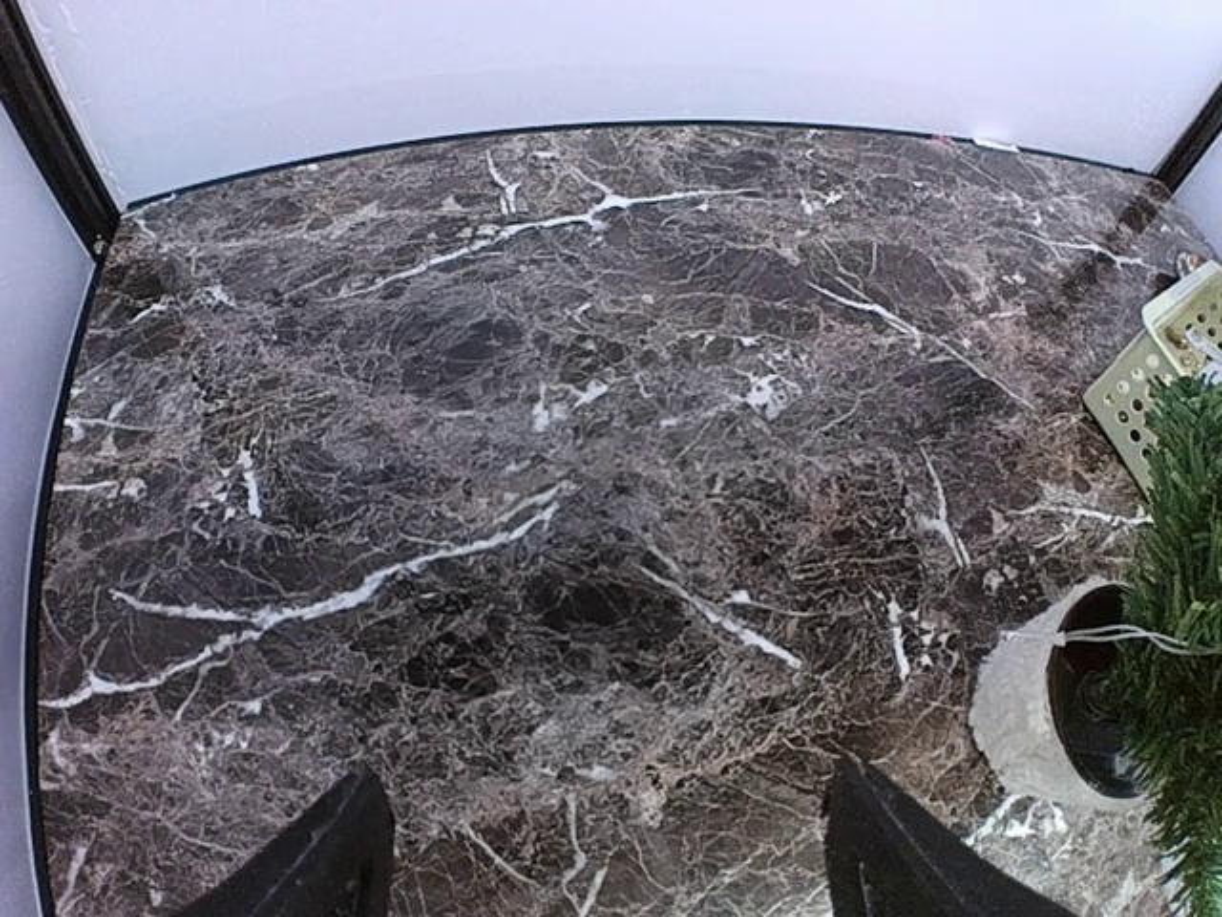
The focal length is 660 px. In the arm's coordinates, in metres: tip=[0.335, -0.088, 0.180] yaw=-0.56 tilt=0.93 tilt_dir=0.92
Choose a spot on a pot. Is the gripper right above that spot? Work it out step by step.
Pot: at (1045, 730)
Where the gripper would land: (563, 799)
Offset right in the picture ≈ 0.186 m
Offset up in the picture ≈ 0.005 m
Picture right, in the arm's axes = (cos(yaw), sin(yaw)) = (cos(-0.56), sin(-0.56)) = (0.847, -0.531)
Picture up, in the arm's axes = (-sin(yaw), cos(yaw)) = (0.531, 0.847)
Move = offset right * picture right + offset up * picture up = 0.186 * (0.847, -0.531) + 0.005 * (0.531, 0.847) = (0.160, -0.095) m
New position = tip + move = (0.335, -0.088) + (0.160, -0.095) = (0.495, -0.183) m
Length of the move = sqrt(0.160^2 + (-0.095)^2) = 0.186 m
Lined up (within 0.02 m)? 0.186 >= 0.02, so no
